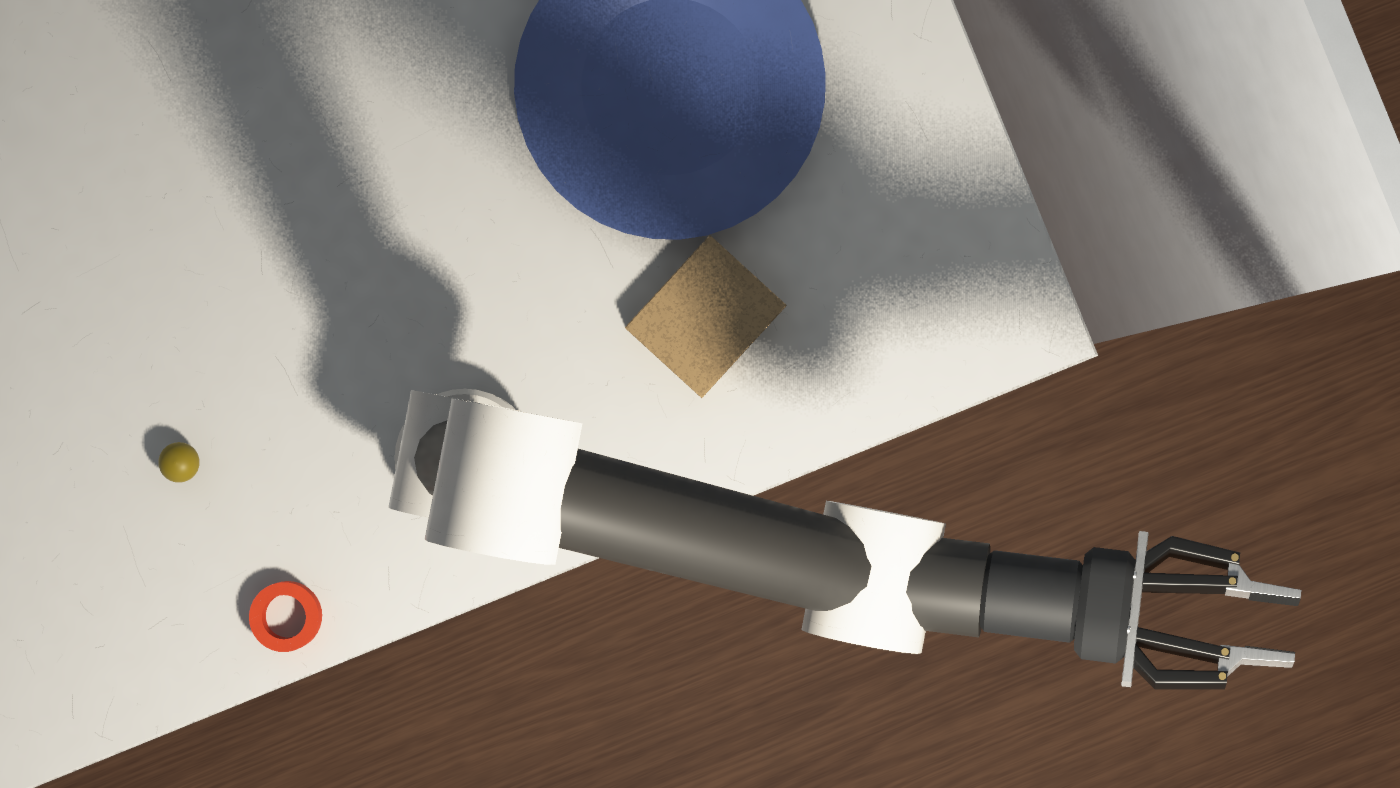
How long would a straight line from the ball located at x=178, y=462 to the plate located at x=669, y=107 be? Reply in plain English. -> Somewhere around 44cm.
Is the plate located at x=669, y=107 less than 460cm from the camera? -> yes
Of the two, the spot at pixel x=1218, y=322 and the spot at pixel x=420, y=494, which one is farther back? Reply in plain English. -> The spot at pixel x=1218, y=322 is the farther one.
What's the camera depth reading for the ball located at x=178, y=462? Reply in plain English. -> The ball located at x=178, y=462 sits about 198cm away.
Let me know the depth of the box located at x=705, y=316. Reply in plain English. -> Around 198cm.
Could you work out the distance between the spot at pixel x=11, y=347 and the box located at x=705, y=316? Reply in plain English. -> About 51cm.
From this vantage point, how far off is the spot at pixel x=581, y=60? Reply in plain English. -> The depth is 201cm.
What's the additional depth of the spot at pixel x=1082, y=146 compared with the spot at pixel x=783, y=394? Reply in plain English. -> About 47cm.
